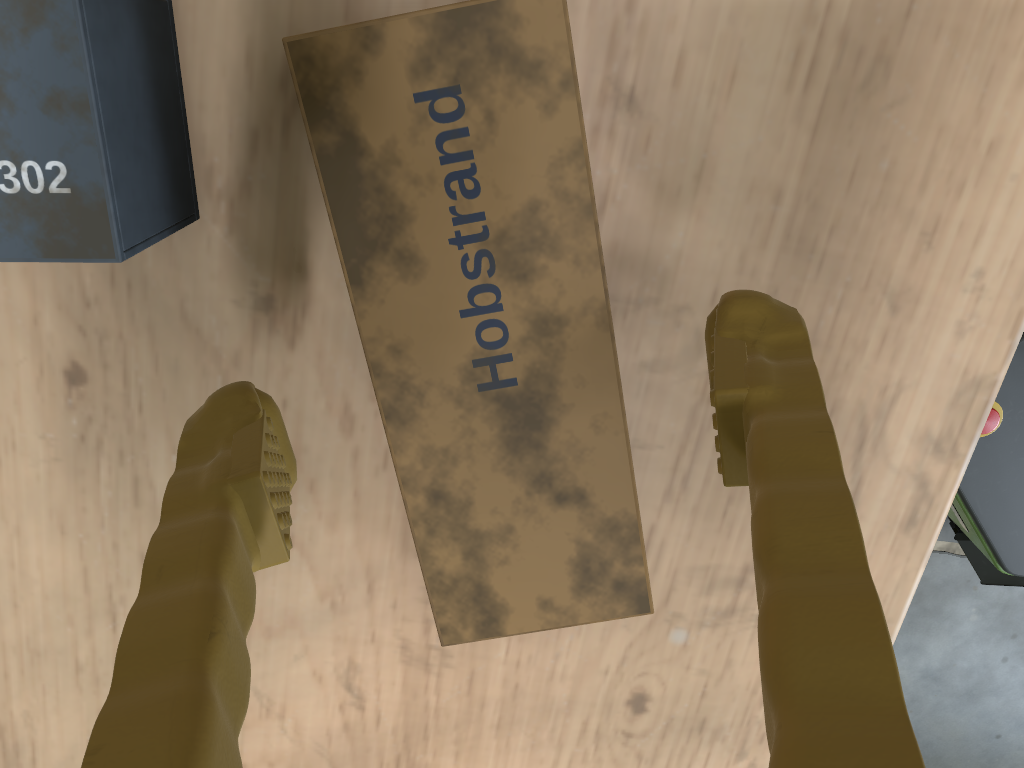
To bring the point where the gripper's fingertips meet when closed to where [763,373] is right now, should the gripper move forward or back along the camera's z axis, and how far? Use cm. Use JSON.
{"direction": "back", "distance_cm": 3.8}

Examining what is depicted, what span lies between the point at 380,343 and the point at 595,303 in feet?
0.171

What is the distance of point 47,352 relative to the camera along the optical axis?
237 mm

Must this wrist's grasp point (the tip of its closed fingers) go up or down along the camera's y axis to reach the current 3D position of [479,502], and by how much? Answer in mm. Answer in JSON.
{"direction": "down", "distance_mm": 29}

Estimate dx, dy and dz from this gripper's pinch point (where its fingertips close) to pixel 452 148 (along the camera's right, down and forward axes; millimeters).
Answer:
(-10, -53, 10)

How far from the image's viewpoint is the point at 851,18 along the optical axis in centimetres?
20.7

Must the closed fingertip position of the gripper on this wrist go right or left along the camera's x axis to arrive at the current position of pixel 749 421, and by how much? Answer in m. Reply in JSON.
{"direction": "right", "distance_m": 0.041}

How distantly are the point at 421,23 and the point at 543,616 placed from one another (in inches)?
5.99

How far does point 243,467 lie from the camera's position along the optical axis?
0.460ft

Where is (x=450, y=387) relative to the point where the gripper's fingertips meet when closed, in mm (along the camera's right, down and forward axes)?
(-11, -1, 31)

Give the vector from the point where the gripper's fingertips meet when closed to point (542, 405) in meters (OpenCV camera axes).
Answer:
(0.011, 0.004, 0.033)

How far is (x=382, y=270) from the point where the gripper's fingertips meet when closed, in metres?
0.043

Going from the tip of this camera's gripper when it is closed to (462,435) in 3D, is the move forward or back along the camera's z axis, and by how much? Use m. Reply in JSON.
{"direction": "forward", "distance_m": 0.036}

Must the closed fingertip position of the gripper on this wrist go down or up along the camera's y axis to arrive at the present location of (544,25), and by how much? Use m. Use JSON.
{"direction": "up", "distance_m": 0.077}

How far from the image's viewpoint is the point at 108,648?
0.275 metres

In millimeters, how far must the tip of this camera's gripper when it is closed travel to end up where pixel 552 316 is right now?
33

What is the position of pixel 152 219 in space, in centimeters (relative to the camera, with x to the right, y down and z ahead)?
(-8.3, -3.8, 19.3)

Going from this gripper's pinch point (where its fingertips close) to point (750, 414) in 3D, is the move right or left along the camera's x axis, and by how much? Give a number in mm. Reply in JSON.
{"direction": "right", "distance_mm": 41}

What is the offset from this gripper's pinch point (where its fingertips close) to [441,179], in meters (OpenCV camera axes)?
(-0.012, -0.047, 0.013)

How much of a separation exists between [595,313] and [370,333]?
0.054 meters
